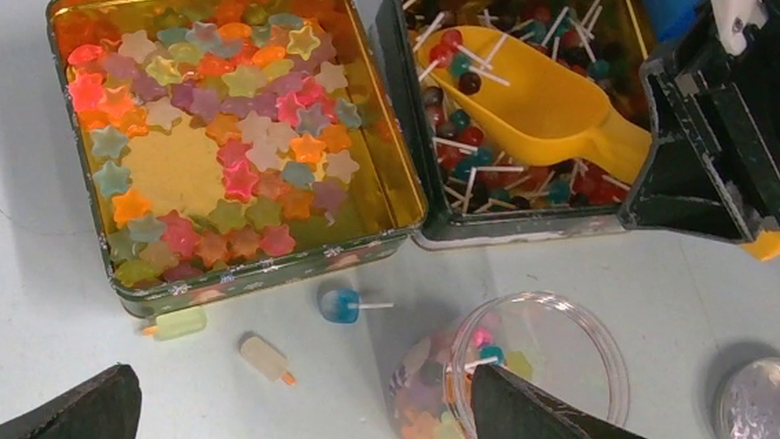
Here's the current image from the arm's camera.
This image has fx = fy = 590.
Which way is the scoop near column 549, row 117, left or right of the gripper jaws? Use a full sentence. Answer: The side of the gripper that the scoop near column 549, row 117 is on is the right.
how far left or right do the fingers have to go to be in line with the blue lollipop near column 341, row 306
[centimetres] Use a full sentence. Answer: The arm's lateral step to align the jaws with the blue lollipop near column 341, row 306 is 2.3 centimetres right.
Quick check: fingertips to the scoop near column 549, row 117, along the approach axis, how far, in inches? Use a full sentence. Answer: The forward offset of the scoop near column 549, row 117 from the gripper's fingertips along the approach axis is 8.6 inches.
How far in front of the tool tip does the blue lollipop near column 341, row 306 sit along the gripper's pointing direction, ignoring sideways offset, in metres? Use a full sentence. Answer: The remaining forward travel before the fingers are even with the blue lollipop near column 341, row 306 is 0.140 metres.
